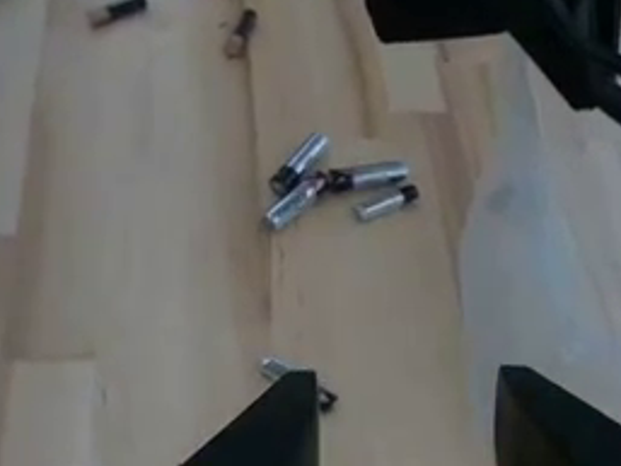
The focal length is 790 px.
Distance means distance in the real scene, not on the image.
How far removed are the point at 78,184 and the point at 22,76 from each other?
0.096m

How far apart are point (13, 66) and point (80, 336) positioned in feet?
0.666

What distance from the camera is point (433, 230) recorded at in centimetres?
48.5

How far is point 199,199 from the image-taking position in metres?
0.472

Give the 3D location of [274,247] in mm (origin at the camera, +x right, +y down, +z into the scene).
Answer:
(-21, 9, 460)

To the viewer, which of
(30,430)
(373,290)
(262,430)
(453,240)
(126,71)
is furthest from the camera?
(126,71)

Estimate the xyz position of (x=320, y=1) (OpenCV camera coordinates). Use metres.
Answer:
(0.007, -0.173, 0.595)

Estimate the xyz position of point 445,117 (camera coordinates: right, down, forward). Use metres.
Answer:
(0.093, -0.079, 0.545)

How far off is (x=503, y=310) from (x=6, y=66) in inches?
13.58

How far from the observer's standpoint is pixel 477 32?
0.901 ft

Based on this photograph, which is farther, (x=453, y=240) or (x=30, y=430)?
(x=453, y=240)

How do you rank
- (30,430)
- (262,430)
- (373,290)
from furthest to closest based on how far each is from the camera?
(373,290)
(30,430)
(262,430)

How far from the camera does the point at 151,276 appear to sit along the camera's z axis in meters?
0.437

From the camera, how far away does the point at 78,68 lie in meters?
0.518

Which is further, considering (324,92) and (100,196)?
(324,92)

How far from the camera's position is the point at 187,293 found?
0.434m

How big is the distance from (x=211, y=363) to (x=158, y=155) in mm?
144

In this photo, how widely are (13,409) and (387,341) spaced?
19.7 centimetres

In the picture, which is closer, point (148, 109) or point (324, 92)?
point (148, 109)

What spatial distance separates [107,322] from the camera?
1.365 ft

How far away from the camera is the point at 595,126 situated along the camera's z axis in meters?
0.562

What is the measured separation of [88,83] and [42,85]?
28 mm

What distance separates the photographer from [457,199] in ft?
1.651
